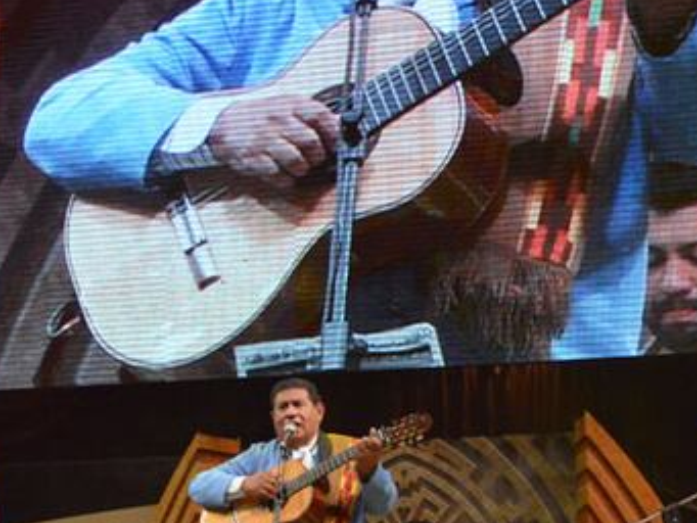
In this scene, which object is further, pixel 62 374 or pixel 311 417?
pixel 62 374

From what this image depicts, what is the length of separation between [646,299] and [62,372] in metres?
2.66

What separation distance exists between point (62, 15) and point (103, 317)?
1491 millimetres

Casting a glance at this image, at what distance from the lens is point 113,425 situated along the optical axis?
9.35m

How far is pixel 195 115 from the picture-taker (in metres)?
9.28

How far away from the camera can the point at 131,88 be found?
9.41 meters

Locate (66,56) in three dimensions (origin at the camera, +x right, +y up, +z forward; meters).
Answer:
(-1.33, 0.97, 9.59)

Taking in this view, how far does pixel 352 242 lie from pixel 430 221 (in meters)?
0.35

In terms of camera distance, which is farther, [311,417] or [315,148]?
[315,148]

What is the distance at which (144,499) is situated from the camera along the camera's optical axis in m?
9.25

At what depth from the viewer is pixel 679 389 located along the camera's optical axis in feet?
28.2

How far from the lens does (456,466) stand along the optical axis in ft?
29.3

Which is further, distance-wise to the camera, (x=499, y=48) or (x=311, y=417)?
(x=499, y=48)

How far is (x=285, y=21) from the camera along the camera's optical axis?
927 cm

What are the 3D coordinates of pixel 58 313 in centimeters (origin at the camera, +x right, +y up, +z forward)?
(-133, -24, 934)

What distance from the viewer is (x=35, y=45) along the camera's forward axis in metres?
9.66

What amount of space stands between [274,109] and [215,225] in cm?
58

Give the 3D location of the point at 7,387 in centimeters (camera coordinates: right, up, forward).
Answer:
(-157, -58, 934)

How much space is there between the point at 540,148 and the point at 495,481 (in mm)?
1432

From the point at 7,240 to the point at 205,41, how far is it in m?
1.31

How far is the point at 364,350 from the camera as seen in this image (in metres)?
8.88
